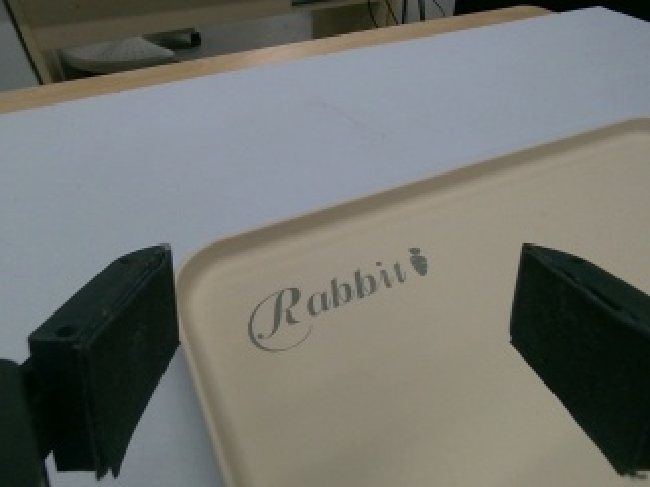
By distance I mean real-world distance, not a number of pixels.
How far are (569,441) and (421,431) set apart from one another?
5.6 centimetres

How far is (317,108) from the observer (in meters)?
0.360

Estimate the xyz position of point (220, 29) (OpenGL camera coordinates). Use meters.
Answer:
(-0.494, 1.009, -2.042)

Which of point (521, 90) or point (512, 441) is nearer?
point (512, 441)

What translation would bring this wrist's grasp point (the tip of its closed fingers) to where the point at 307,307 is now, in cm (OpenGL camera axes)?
(-1.1, -2.3, -9.8)

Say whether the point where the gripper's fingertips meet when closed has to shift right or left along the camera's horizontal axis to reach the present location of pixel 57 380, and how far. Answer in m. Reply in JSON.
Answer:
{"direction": "left", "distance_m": 0.042}

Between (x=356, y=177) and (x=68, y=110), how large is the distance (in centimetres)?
24.7

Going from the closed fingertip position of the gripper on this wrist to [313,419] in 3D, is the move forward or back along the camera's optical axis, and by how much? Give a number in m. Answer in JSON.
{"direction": "forward", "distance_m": 0.060}

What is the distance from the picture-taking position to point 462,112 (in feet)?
1.188

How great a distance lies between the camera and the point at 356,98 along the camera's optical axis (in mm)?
375

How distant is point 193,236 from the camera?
0.247m

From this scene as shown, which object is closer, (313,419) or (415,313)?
(313,419)

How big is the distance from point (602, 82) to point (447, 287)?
1.027ft

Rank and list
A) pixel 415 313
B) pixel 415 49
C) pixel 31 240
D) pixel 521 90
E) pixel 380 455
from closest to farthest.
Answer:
pixel 380 455 < pixel 415 313 < pixel 31 240 < pixel 521 90 < pixel 415 49

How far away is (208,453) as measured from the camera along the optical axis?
162 millimetres

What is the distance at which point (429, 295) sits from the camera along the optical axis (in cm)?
22.1

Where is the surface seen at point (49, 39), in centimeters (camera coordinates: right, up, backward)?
(-72.9, 54.1, -111.7)

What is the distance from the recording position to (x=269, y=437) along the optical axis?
168 millimetres

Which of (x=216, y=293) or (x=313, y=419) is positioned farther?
(x=216, y=293)

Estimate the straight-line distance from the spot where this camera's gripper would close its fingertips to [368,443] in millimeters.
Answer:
88

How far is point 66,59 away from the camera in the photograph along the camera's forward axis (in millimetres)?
1586

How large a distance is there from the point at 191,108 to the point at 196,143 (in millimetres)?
54

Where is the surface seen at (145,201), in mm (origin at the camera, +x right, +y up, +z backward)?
(-112, 26, -268)

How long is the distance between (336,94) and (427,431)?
291mm

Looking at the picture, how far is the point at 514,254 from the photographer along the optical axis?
0.802 feet

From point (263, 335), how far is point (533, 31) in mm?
488

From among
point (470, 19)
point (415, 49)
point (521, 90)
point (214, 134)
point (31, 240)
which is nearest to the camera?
point (31, 240)
